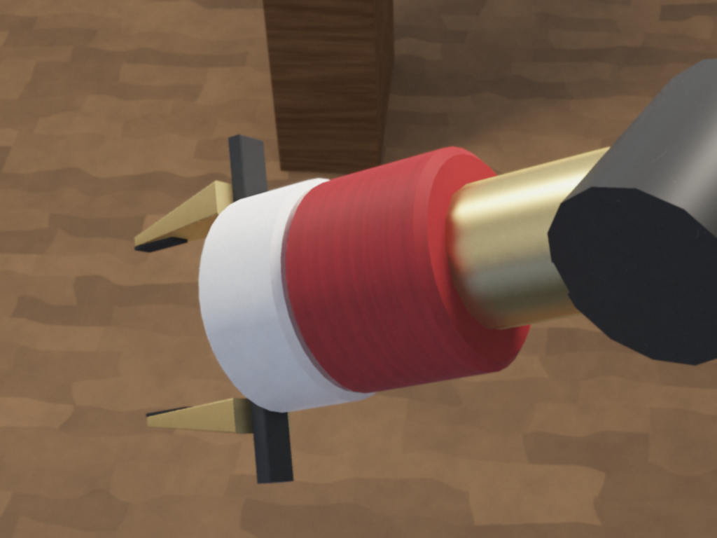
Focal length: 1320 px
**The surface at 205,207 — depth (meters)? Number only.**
0.46

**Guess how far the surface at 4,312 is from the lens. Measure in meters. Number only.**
1.98

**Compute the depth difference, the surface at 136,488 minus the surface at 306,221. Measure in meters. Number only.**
1.34

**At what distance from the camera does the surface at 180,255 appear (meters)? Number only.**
2.05

